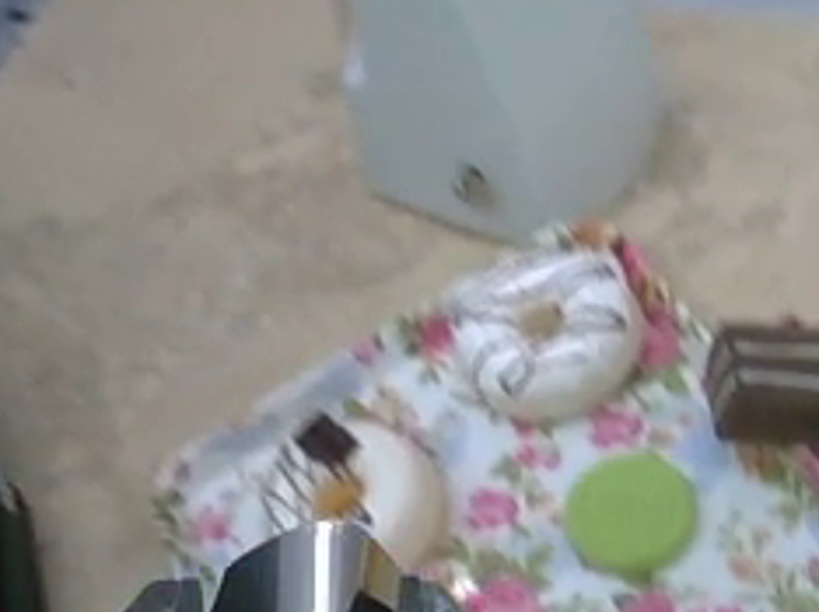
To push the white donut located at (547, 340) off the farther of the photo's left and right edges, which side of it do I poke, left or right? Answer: right
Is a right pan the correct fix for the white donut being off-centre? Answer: yes
